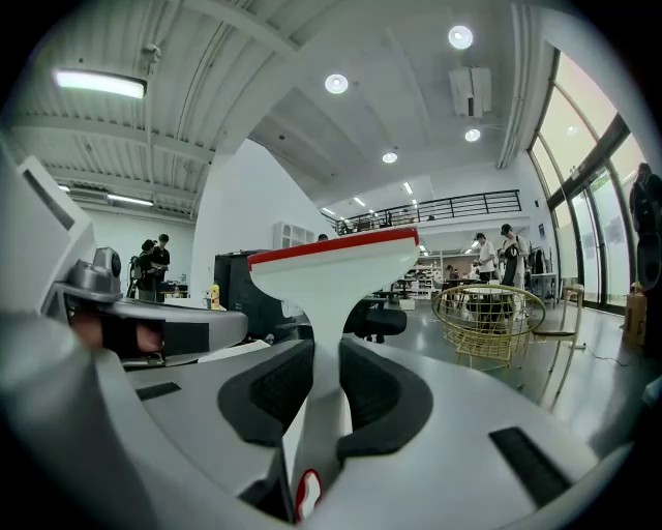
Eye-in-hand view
[INFO] the handle at pixel (334, 310) range from camera: 0.1 meters
